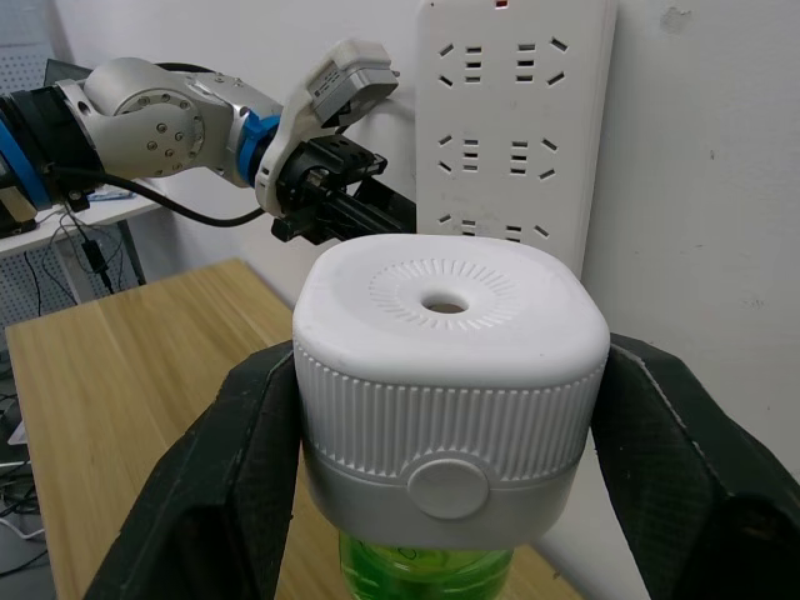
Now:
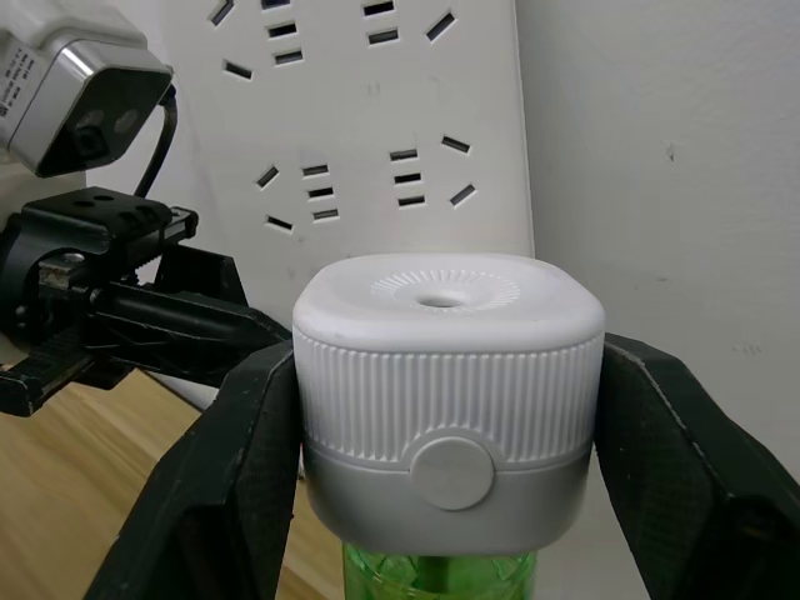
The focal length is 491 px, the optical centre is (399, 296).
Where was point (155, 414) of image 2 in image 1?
hidden
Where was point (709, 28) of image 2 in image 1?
[745, 77]
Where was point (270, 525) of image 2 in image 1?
on the gripper
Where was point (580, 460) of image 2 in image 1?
on the gripper
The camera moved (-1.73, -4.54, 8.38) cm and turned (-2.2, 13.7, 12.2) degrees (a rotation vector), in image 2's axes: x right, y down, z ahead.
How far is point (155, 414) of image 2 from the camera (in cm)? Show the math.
Same point in image 1: hidden, so can't triangulate
Estimated depth ≈ 43.8 cm
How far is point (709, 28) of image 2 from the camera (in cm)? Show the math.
Same point in image 1: (745, 77)
Lens distortion: small
Without the rotation = (745, 77) rotated by (2.2, -13.7, -12.2) degrees = (549, 30)
Parallax in x = 549 - 709 = -160 px
Pixels from centre = 549 - 399 = 150 px
Depth = (focal length × move right - pixels from centre × move ahead) / parallax = (491 × (-1.73) - 150 × 8.38) / (-160) = (-849.43 - 1257) / (-160) = -2106.43 / (-160) = 13.2 cm
